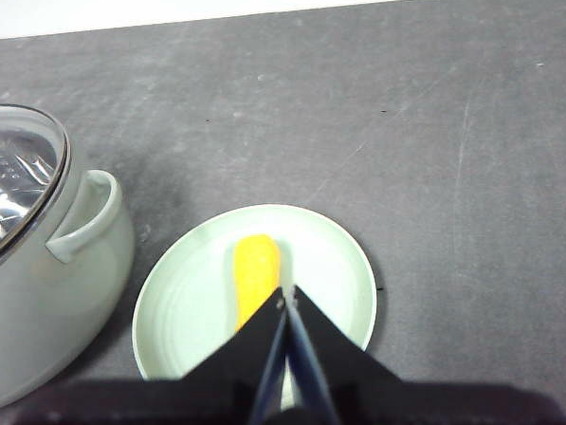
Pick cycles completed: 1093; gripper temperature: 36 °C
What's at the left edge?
A pot with a glass lid.
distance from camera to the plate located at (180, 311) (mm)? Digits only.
373
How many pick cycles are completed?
1093 pick cycles have been completed.
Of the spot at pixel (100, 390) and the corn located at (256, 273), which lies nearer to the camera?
spot at pixel (100, 390)
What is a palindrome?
A palindrome is a word or phrase that reads the same forwards and backwards.
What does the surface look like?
It is a dark grey, slightly scratched tabletop.
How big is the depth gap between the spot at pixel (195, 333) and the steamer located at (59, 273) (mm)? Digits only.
54
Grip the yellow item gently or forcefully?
Gently
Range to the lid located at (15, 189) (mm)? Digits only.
436
